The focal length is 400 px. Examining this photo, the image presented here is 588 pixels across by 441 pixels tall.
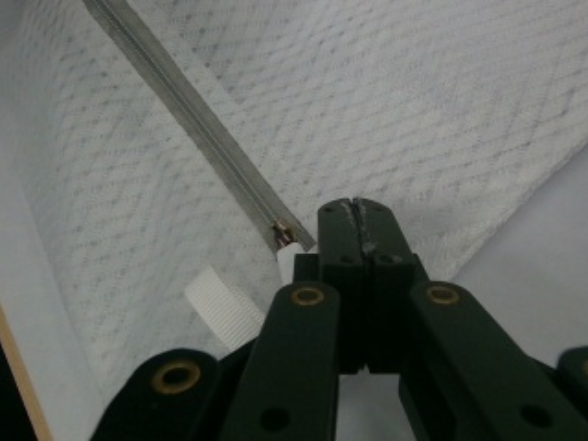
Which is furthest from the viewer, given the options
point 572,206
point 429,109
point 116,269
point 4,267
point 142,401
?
point 4,267

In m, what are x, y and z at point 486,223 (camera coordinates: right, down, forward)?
(0.051, 0.001, 0.101)

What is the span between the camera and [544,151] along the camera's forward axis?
0.332 ft

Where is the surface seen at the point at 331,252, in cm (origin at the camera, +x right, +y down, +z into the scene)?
(0.8, 0.6, 7.8)

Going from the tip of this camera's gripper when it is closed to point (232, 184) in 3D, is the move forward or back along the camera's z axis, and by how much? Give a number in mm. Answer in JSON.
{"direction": "forward", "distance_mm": 24}

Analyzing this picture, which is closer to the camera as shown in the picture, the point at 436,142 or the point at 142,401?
the point at 142,401

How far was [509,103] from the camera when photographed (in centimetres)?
10.9

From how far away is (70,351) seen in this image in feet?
0.47

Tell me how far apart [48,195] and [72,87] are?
0.151 feet

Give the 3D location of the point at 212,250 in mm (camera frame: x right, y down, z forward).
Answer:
(-25, 9, 126)

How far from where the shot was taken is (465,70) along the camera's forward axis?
0.384ft

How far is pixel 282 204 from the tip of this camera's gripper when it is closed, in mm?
29

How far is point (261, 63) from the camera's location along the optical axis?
14.9cm

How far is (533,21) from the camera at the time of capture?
0.11 metres

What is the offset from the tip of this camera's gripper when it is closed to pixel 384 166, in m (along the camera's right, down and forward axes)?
(0.009, -0.023, 0.008)

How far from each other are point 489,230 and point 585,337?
0.03 metres

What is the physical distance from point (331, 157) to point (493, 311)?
65mm

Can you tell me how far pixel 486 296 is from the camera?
0.315 ft

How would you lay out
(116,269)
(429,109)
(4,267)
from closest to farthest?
(429,109)
(116,269)
(4,267)

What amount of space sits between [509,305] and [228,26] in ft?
0.47

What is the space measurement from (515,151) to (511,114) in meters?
0.01

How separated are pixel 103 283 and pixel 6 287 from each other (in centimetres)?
5.4

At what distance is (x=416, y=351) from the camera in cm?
6.8

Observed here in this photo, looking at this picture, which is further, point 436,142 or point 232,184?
point 232,184

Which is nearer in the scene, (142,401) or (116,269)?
(142,401)

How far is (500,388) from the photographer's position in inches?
1.85

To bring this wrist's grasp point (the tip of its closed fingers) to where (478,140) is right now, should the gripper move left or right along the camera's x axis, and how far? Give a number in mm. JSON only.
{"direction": "right", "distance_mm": 34}
